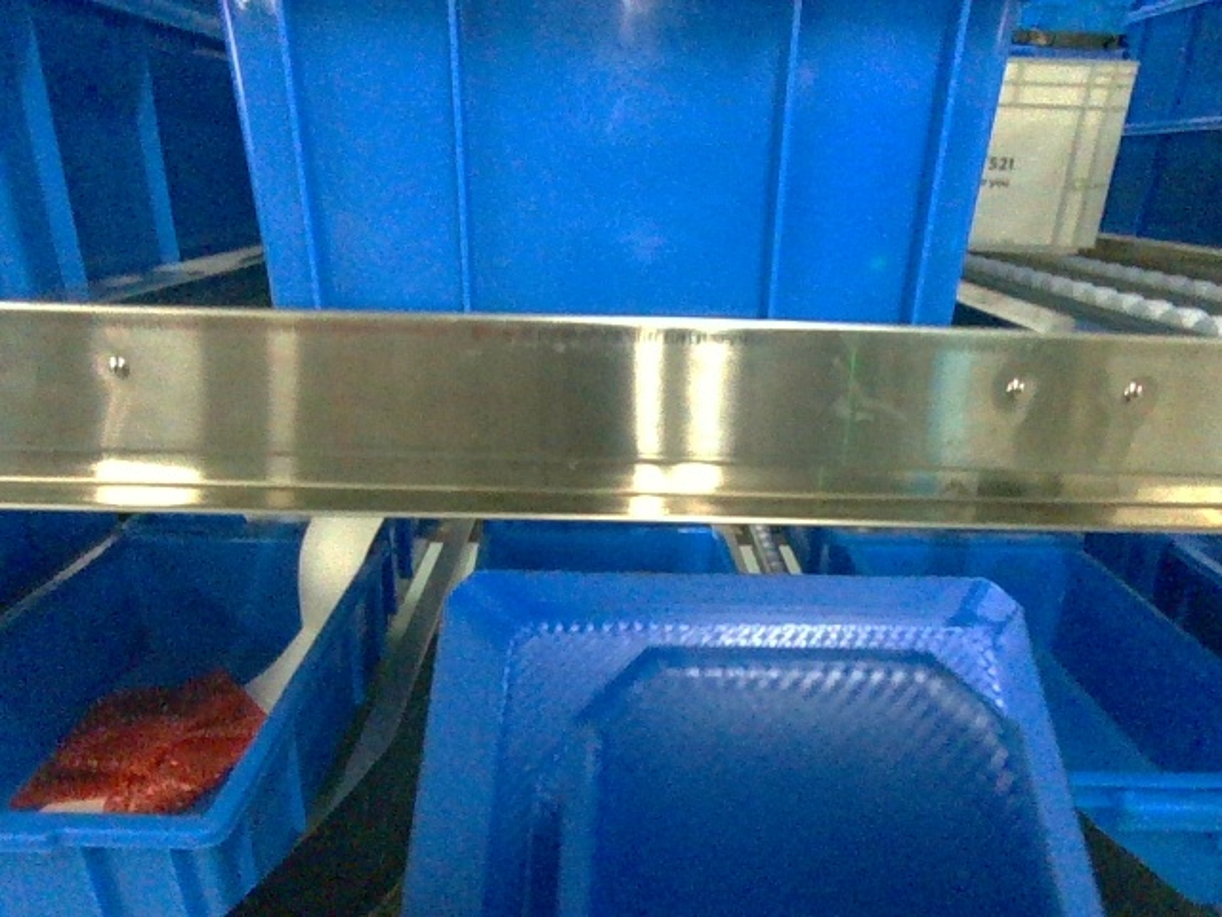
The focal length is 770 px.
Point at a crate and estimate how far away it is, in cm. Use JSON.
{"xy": [575, 157], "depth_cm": 31.9}
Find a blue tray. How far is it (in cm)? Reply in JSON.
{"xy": [652, 744], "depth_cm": 6.8}
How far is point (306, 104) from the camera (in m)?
0.31
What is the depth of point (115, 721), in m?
0.85
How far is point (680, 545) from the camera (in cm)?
103.0
